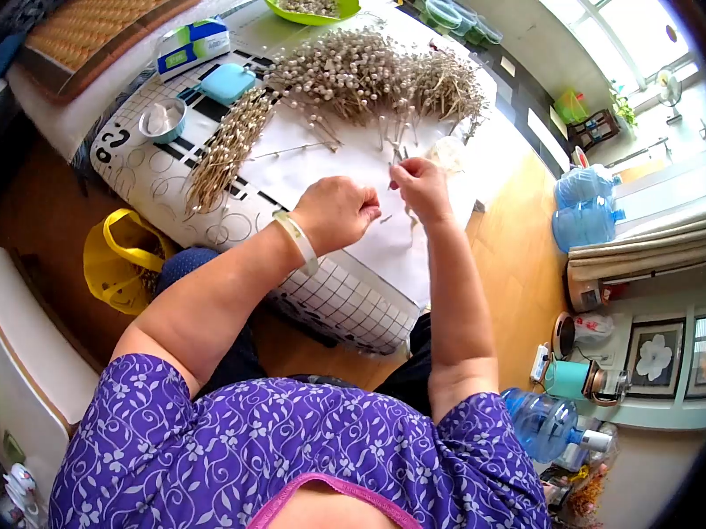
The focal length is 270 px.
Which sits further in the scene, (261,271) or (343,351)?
(343,351)

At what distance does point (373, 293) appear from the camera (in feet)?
1.334

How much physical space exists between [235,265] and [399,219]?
0.284 meters

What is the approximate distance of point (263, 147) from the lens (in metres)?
0.379

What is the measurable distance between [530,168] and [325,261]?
1.475 meters

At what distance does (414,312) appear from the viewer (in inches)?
17.14

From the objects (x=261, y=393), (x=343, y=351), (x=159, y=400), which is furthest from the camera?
(x=343, y=351)

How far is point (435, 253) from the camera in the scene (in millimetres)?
343

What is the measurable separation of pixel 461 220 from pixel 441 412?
0.840 metres

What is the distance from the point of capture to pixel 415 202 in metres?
0.334

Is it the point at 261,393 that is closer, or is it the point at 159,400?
the point at 159,400

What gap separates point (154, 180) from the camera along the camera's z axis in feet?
1.040

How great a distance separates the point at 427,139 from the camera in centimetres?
48.1

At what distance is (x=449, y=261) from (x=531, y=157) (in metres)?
1.486

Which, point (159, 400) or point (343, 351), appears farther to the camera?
point (343, 351)

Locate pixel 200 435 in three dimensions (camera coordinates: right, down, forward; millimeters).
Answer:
(-110, 129, 147)

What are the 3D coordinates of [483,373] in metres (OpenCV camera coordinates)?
(0.161, 0.131, 0.283)

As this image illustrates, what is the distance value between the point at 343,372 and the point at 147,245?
68.8cm

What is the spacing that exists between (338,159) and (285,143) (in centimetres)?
8.9

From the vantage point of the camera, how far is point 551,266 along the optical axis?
1.226 meters

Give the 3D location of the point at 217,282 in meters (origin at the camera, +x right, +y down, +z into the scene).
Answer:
(-0.120, 0.017, 0.221)

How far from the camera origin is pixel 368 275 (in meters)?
0.408

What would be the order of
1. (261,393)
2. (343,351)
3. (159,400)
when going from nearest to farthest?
(159,400), (261,393), (343,351)
